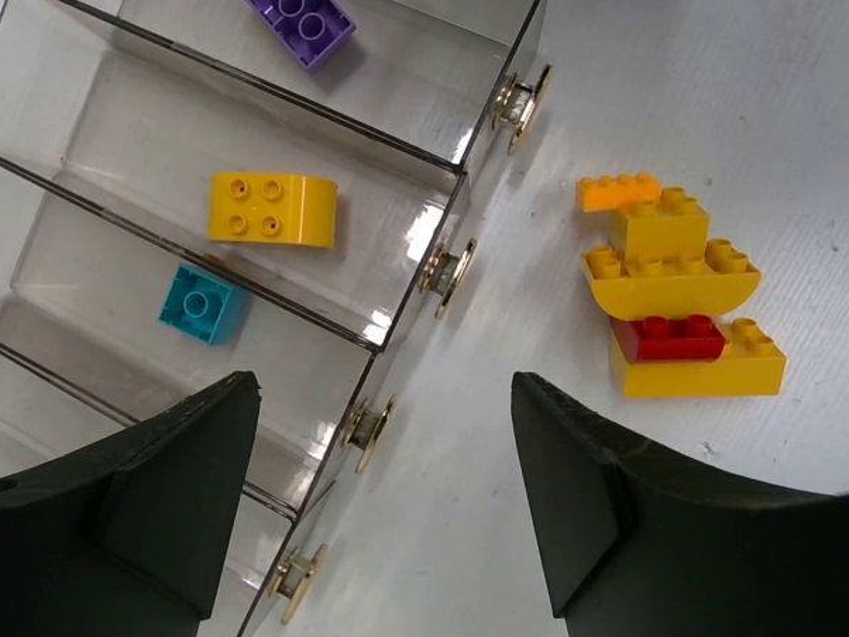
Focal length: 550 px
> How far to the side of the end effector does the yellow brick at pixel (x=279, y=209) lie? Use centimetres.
left 4.9
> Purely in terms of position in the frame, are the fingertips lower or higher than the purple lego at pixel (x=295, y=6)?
lower
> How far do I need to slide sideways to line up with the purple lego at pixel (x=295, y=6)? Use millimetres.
left 46
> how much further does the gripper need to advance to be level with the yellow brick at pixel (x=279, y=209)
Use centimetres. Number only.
11.6
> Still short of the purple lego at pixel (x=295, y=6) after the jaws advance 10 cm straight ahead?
yes
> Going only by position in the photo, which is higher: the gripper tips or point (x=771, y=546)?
the gripper tips
